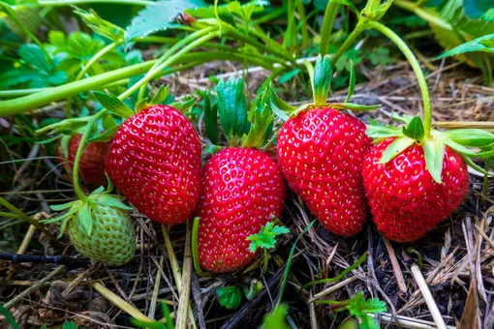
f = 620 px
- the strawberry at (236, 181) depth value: 19.2 centimetres
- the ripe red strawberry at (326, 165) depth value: 18.4 centimetres
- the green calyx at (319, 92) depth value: 19.2 centimetres
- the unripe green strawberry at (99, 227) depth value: 19.0 centimetres
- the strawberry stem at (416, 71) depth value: 18.4 centimetres
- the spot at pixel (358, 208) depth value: 18.8 centimetres
